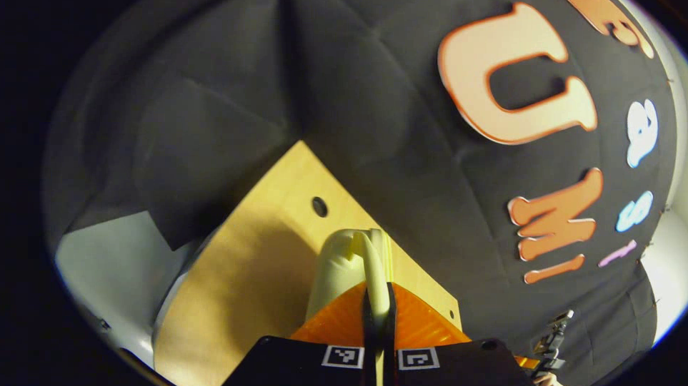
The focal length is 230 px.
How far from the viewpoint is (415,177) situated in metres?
0.529

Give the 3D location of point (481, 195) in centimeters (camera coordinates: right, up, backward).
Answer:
(33.9, -0.9, -49.5)

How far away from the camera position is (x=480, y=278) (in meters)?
0.773

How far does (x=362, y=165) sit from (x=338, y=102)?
0.188 m

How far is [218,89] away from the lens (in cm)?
42.8

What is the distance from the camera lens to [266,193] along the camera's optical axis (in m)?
0.476

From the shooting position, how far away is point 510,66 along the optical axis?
27.8 cm

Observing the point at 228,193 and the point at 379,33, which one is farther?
the point at 228,193

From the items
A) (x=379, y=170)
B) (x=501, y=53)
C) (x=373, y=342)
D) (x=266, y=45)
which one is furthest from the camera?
(x=379, y=170)

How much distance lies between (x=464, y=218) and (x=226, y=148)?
2.269ft

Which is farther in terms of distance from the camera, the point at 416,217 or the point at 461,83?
the point at 416,217

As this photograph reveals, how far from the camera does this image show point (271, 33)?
354mm

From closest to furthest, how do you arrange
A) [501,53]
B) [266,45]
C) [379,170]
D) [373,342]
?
[373,342]
[501,53]
[266,45]
[379,170]

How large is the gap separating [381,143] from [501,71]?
1.031 feet

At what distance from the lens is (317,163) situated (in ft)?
2.212

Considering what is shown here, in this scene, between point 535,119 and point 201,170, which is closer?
point 535,119

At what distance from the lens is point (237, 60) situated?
383mm

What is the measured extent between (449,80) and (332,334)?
455mm

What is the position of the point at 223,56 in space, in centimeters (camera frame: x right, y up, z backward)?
(-27.8, 32.9, -36.0)

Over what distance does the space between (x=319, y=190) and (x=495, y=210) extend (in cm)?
48.2

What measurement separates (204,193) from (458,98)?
0.741 m

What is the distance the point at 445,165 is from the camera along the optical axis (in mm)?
477

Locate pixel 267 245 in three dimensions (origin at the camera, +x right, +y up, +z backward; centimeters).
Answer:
(-14.6, -10.9, -40.3)
